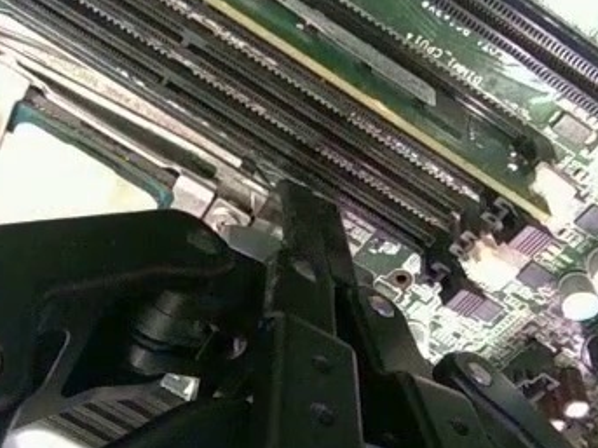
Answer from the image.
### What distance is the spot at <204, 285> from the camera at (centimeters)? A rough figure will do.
About 11 cm

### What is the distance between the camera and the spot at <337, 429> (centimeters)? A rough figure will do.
About 8 cm

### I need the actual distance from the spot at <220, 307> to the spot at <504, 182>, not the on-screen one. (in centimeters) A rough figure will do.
About 6 cm

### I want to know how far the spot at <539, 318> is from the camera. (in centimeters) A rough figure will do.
About 17 cm

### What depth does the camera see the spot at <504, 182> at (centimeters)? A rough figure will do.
About 14 cm

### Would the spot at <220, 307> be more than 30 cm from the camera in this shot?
No

